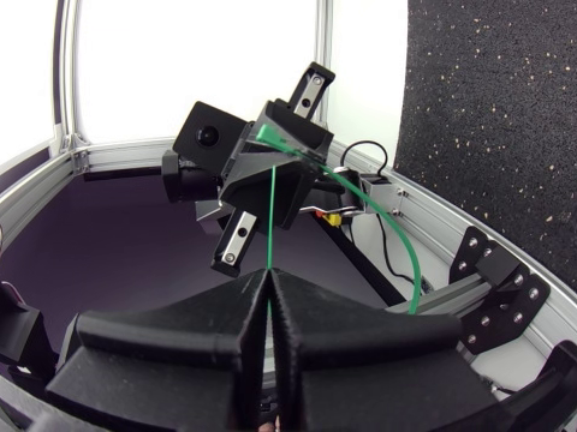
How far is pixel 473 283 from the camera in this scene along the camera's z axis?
0.818 feet

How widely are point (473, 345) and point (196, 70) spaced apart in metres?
0.867

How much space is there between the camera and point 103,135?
639 mm

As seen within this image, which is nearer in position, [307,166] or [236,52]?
[307,166]

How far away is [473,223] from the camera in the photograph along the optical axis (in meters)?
0.333

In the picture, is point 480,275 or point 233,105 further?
point 233,105

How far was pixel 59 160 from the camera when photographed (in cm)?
50.4

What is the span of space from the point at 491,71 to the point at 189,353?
1.412 ft

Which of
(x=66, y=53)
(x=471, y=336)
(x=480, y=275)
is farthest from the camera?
(x=66, y=53)

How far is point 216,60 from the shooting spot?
65.6 cm

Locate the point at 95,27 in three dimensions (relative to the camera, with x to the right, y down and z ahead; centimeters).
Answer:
(-53.3, -52.6, 48.0)

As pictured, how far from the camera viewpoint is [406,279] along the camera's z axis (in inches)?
19.46

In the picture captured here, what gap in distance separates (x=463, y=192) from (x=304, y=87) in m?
0.313

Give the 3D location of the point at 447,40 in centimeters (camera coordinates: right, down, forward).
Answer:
(26.0, -27.4, 31.3)

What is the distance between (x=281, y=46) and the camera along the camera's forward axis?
68.9 centimetres

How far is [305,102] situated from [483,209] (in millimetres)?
311

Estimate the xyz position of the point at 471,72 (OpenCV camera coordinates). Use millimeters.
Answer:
(273, -203, 292)

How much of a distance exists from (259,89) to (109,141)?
47.0 cm

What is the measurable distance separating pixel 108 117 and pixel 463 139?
84.5 centimetres

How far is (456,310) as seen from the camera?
224 millimetres

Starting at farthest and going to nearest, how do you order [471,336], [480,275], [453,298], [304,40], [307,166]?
[304,40] > [471,336] > [480,275] > [453,298] > [307,166]

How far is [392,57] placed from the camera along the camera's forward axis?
1.516 feet

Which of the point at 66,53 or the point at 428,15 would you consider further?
the point at 66,53
